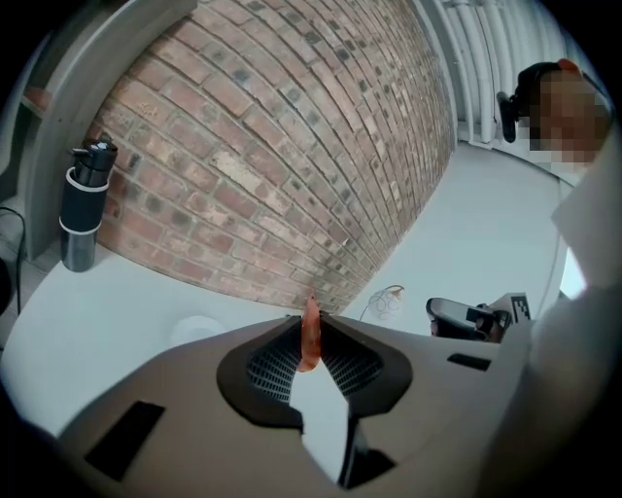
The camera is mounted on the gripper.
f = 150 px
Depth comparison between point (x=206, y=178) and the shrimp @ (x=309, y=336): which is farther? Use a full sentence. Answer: Seen from the camera, of point (x=206, y=178) and the shrimp @ (x=309, y=336) the further one is point (x=206, y=178).
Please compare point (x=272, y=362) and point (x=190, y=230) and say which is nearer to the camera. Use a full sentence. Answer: Of point (x=272, y=362) and point (x=190, y=230), the one in front from the camera's view is point (x=272, y=362).
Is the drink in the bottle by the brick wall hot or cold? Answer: I can't tell the temperature of anything in the bottle from the photo.
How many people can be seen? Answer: One person can be seen, at the right side of the photo.
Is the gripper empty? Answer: No, it's holding a small orange-red object between its fingers.
